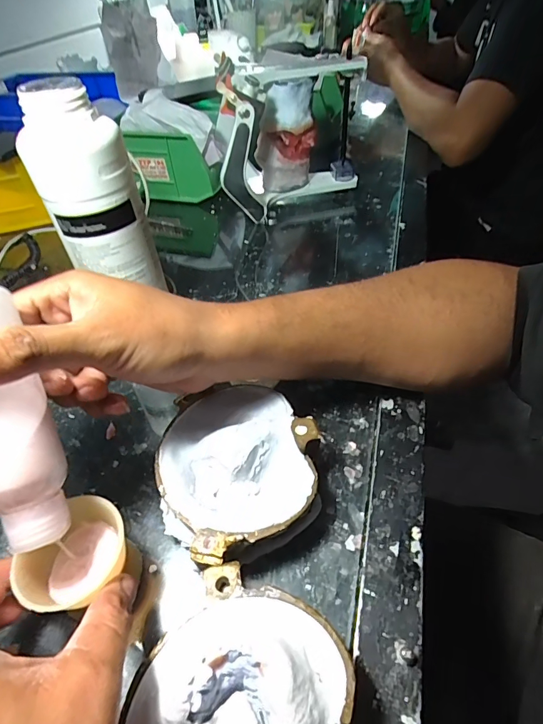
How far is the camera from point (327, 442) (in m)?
0.280

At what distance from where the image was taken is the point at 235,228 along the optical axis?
2.020ft

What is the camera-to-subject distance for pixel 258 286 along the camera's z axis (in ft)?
1.355

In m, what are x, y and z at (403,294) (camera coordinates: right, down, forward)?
(0.089, -0.045, 0.271)

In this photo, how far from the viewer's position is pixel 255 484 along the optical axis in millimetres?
239

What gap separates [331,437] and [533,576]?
0.300 metres

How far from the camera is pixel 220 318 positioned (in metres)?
0.231

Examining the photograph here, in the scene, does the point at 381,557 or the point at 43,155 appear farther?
the point at 43,155

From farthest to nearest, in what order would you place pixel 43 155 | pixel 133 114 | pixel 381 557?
pixel 133 114
pixel 43 155
pixel 381 557

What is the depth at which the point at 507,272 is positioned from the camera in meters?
0.290

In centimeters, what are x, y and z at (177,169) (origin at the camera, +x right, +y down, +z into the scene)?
(-12.7, -26.0, 54.0)

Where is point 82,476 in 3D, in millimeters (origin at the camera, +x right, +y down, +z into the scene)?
(-129, 78, 274)

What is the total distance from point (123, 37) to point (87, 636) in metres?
0.732

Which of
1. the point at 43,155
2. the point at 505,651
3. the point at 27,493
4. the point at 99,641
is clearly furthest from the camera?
the point at 505,651

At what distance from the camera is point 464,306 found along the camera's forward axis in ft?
0.889

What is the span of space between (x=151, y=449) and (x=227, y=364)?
0.333 feet

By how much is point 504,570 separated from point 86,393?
0.439 m

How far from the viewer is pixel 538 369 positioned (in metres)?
0.267

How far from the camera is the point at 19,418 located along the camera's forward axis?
0.179 metres

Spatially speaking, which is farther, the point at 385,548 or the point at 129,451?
the point at 129,451

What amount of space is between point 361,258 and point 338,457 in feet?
0.826

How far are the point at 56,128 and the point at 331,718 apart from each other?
343mm

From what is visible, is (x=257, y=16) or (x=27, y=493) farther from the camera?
(x=257, y=16)
